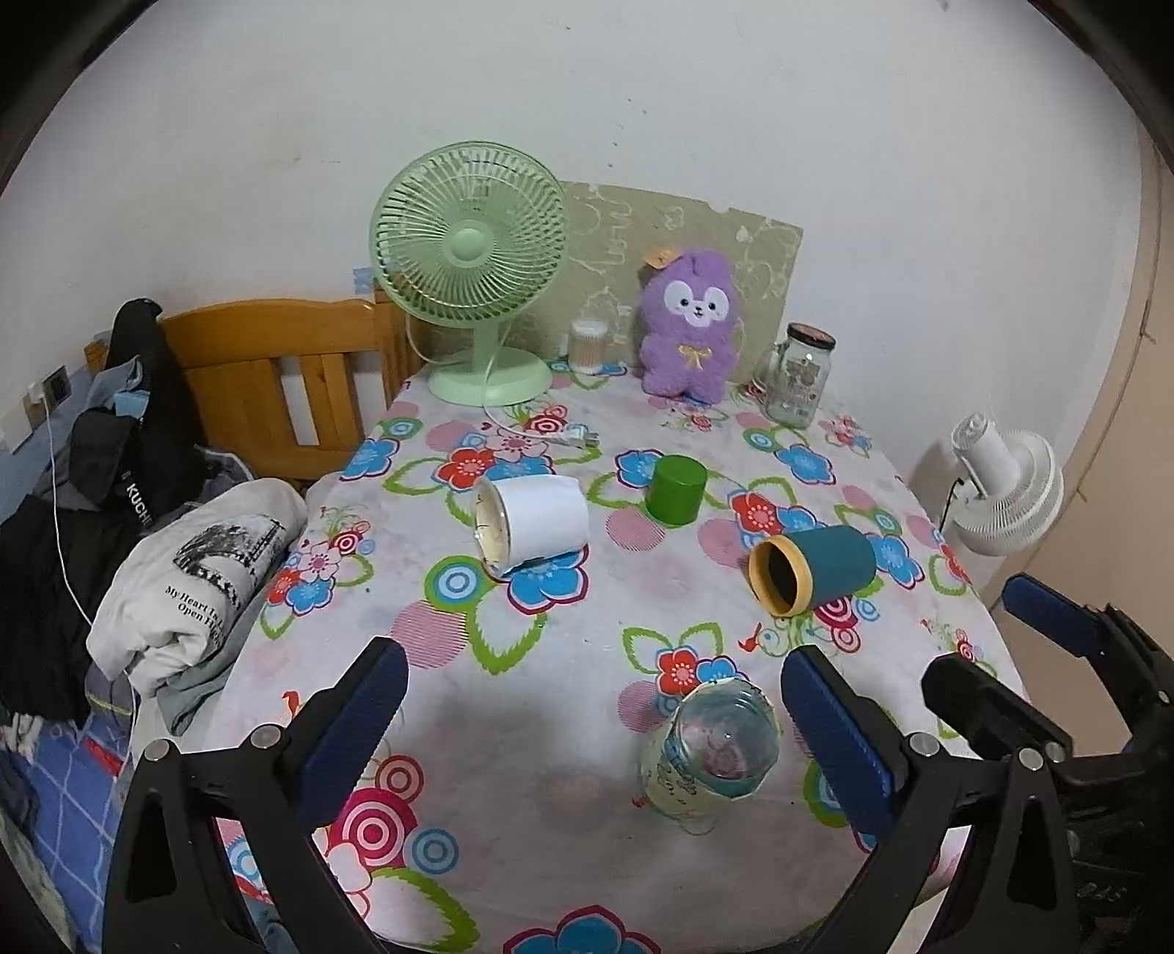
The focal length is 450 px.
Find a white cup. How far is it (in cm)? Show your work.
Location: (533, 525)
Endpoints: (529, 475), (533, 562)
Apparent size = √((533 − 529)² + (562 − 475)²) = 87 px
Actual size ≈ 6.5 cm
Distance from the camera = focal length × actual size ÷ apparent size = 450 × 6.5 ÷ 87 = 33.6 cm
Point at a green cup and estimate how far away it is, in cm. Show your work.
Location: (676, 479)
Endpoints: (665, 525), (686, 456)
Apparent size = √((686 − 665)² + (525 − 456)²) = 72 px
Actual size ≈ 6.7 cm
Distance from the camera = focal length × actual size ÷ apparent size = 450 × 6.7 ÷ 72 = 41.9 cm
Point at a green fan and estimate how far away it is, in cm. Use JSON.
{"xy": [474, 272], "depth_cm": 40.5}
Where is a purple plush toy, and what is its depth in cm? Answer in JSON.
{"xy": [690, 327], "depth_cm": 55.8}
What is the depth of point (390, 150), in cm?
44.5
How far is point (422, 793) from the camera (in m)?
0.21
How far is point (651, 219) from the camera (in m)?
0.54
